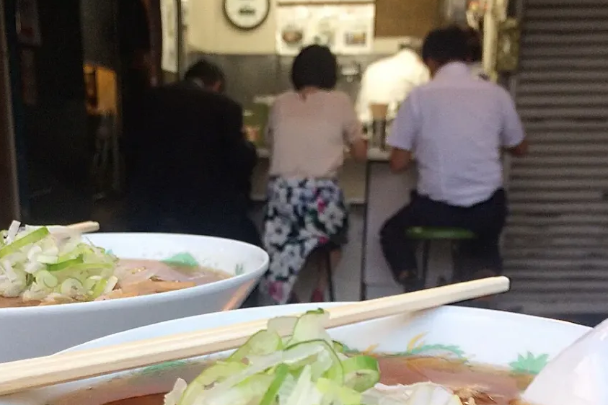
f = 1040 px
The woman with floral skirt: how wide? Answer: 0.45m
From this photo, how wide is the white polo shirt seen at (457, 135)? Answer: 0.62m
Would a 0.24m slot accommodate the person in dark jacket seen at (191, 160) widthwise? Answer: No
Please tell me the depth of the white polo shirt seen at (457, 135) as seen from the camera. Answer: 4.74m
